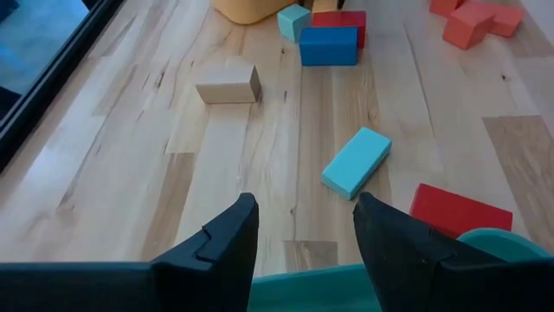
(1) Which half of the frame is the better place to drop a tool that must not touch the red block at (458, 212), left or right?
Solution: left
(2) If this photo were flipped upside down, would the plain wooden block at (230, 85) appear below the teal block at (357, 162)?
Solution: yes
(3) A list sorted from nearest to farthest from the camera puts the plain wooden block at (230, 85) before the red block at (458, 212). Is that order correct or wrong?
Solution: wrong
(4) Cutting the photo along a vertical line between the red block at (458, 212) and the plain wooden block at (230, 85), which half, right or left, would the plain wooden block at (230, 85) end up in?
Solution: left
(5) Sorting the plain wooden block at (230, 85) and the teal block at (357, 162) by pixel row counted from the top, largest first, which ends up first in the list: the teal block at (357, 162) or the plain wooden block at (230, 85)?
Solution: the teal block
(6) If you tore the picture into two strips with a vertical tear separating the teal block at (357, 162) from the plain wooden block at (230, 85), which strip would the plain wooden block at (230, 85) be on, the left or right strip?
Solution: left
